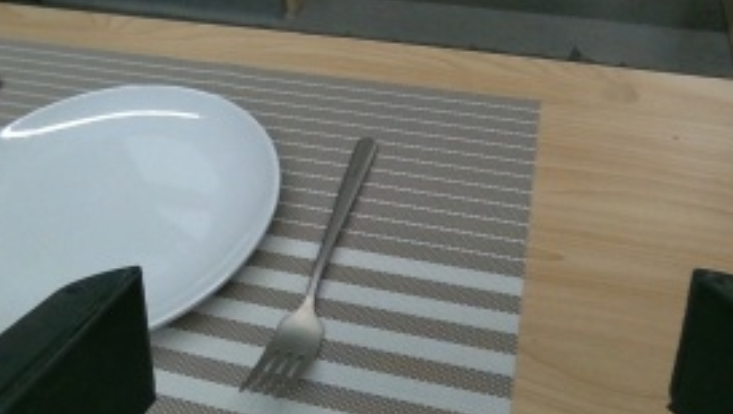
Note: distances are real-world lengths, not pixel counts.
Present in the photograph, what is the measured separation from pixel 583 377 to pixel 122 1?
1.74 meters

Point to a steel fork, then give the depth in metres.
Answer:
(318, 275), 0.296 metres

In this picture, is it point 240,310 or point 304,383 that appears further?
point 240,310

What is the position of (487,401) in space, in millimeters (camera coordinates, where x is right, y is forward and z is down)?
(53, 252, 86)

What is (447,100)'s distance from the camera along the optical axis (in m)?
0.40

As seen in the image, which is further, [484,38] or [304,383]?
[484,38]

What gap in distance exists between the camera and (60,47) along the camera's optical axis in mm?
464

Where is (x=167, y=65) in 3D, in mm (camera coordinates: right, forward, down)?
(-148, 440, -104)

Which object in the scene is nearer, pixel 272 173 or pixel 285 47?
pixel 272 173

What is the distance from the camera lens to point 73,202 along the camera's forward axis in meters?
0.34

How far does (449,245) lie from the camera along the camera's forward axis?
31.4 centimetres

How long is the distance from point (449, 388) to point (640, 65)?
1358 millimetres

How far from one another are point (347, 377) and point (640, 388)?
0.13 m

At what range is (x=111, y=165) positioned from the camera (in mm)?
359

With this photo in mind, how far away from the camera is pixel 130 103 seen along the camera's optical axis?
38.4cm

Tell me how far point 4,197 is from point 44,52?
16.7cm

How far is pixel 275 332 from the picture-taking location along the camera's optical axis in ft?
0.92

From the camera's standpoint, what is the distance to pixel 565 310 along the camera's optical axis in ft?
0.93
